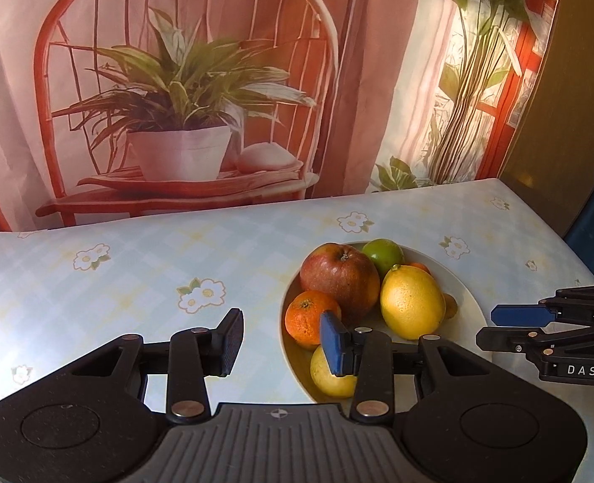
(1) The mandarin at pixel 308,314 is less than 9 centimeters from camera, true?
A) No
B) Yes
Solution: A
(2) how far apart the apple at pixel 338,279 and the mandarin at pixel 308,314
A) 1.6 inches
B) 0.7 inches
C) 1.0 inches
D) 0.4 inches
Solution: A
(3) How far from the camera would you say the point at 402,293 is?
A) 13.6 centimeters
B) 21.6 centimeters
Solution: B
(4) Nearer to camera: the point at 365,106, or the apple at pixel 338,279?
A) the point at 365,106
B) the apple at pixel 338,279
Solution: B
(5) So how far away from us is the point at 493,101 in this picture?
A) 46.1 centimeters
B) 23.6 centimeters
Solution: A
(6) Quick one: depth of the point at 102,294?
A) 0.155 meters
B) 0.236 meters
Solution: B
